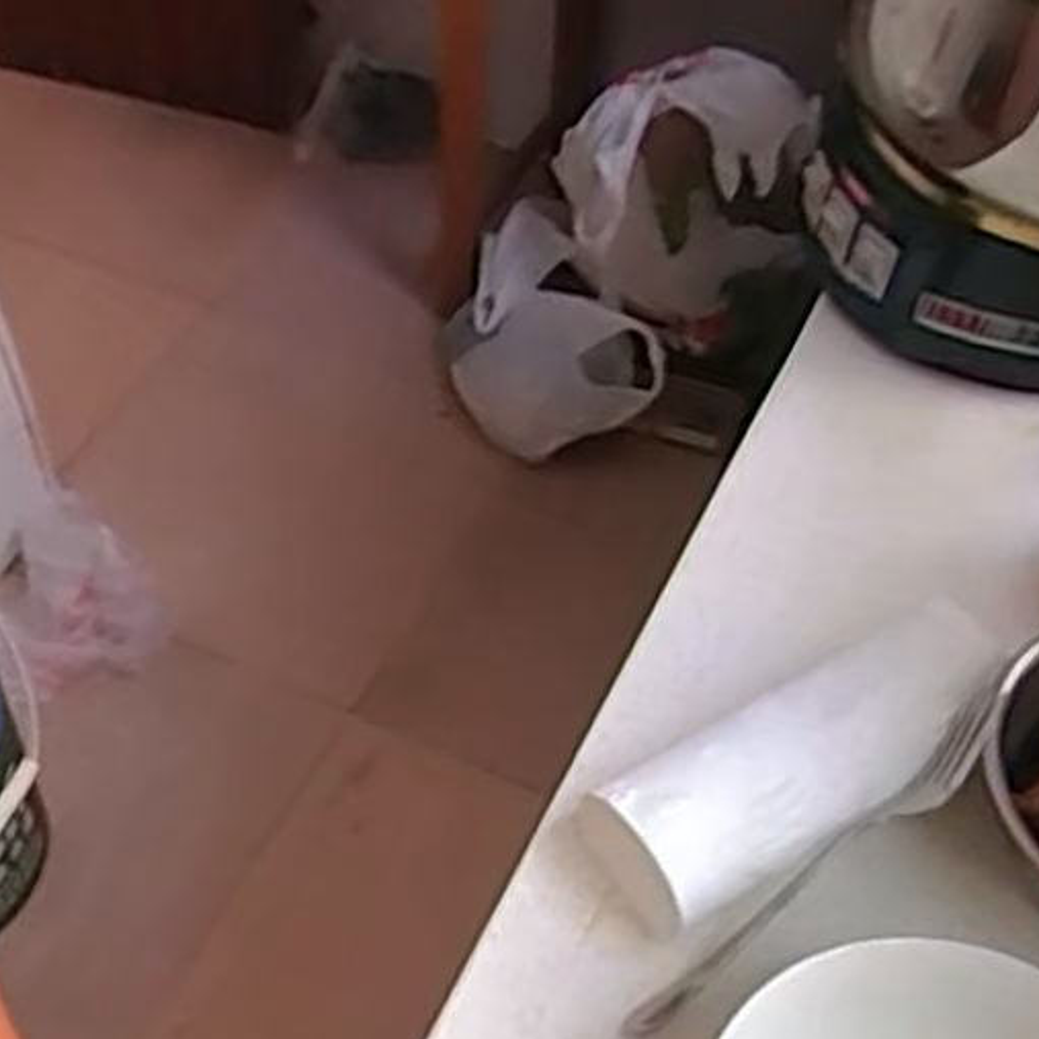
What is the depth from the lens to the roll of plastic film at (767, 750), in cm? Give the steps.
Opposite edges: (607, 882), (1004, 645)
Actual size across the line of sight ≈ 18.1 cm
Size in pixels = √((1004 − 607)² + (882 − 645)²) = 462 px
Focal length ≈ 1450 px
Distance = focal length × actual size / size in pixels = 1450 × 18.1 / 462 = 56.8 cm
